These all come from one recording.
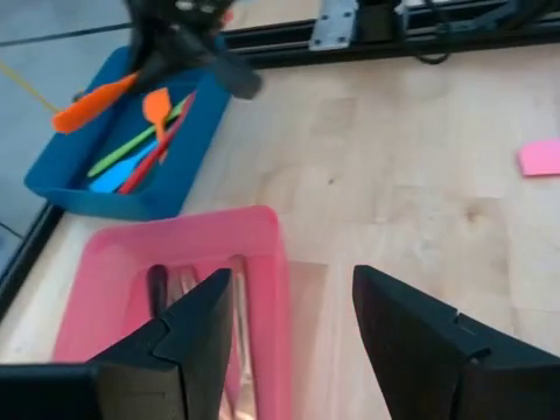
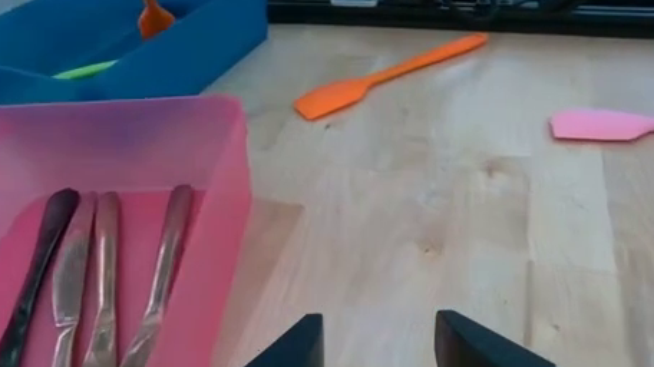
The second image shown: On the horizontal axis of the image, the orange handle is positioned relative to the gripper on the right.
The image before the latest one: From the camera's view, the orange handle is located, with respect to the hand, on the left.
